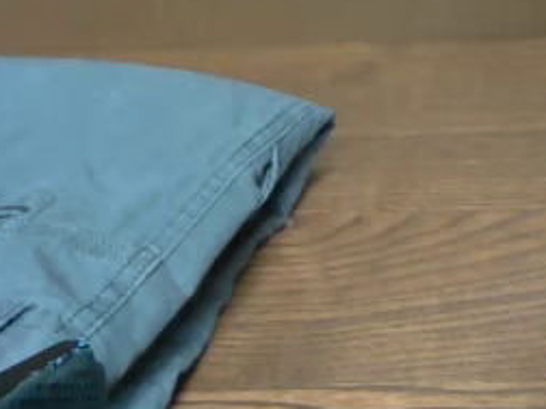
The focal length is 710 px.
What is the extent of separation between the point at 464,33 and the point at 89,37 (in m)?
0.326

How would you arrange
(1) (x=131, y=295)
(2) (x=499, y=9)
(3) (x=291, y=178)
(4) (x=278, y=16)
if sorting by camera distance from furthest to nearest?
1. (4) (x=278, y=16)
2. (2) (x=499, y=9)
3. (3) (x=291, y=178)
4. (1) (x=131, y=295)

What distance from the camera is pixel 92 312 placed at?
278 millimetres

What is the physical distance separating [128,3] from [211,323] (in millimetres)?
369

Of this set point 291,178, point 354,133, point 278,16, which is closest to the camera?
point 291,178

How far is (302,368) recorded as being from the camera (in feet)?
1.060

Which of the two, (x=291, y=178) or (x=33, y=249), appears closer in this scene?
(x=33, y=249)

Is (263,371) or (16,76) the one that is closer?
(263,371)

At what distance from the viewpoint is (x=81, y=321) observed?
27.3 centimetres

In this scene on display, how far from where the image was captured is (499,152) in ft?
1.429

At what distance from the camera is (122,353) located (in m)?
0.277

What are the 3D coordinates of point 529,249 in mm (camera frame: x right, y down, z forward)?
(134, 25, 356)

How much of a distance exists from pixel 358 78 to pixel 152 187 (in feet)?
0.846

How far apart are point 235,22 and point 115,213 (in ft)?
1.086

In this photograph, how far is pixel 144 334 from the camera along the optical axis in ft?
0.947

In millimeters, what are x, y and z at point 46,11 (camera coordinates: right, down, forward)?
(-187, -166, 644)

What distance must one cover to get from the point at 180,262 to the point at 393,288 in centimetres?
10.6

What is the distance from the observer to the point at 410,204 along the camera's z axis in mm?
406

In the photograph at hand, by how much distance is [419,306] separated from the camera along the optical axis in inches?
13.35

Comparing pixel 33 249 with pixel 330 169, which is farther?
pixel 330 169

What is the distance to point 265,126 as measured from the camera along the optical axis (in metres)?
0.376

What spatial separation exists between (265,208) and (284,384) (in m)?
0.106

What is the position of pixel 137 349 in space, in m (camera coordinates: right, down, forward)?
(-0.047, 0.053, 0.285)
